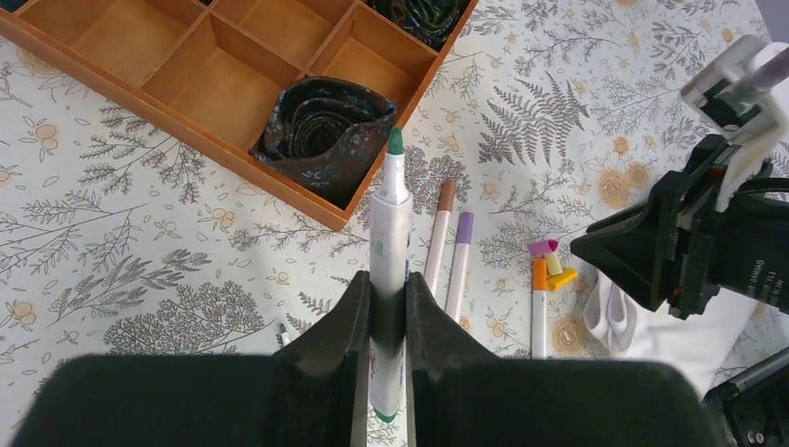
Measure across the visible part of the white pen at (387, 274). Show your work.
Physical span ≈ 1.2 cm
Edges: (369, 274), (407, 275)
Span in pixels = √((407 - 369)² + (275 - 274)²) = 38 px
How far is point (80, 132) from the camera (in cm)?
30.5
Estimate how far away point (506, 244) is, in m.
0.39
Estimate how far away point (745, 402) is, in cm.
41.8
